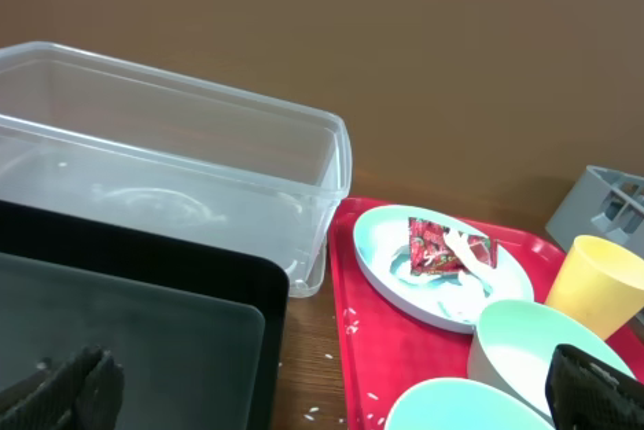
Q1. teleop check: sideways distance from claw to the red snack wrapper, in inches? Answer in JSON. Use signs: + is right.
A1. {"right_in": 3.6}

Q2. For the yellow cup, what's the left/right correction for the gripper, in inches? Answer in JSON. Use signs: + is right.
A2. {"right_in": 8.9}

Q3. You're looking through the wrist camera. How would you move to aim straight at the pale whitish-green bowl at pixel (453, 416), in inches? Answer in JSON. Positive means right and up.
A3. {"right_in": 2.9, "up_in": -6.3}

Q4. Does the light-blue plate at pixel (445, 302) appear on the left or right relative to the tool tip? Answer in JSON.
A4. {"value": "right"}

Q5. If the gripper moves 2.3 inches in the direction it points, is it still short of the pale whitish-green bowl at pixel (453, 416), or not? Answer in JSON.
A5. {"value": true}

